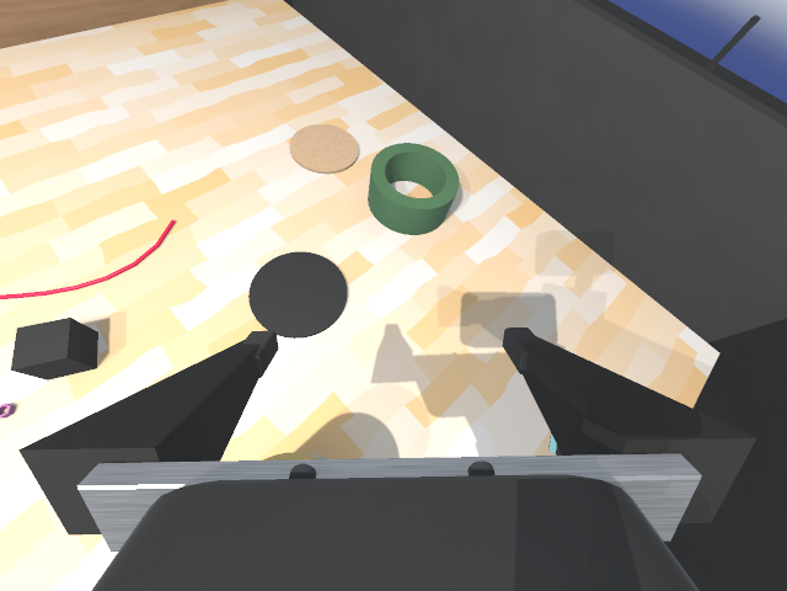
I need the offset from my fingertips to the coaster at (324, 149) along my own left/right, up/down and forward/back axes.
left: 9.0 cm, up: 8.5 cm and forward: 37.6 cm
From where the fingers are now, what move reaches the nut? Give all three directions.
left: 30.9 cm, down: 12.0 cm and forward: 9.6 cm
Which one is closer to the fingertips here, the coaster at (298, 294) or the block?
the coaster
Which way, and how far, should the hand shift sideways to be centered on the roll of tape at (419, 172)?
right: 4.1 cm
Pixel (202, 296) - right of the hand or not? Write 1 for yes and 0 for no.
0
Which side would I find pixel (353, 126) on relative to my fingers, left or right?
left
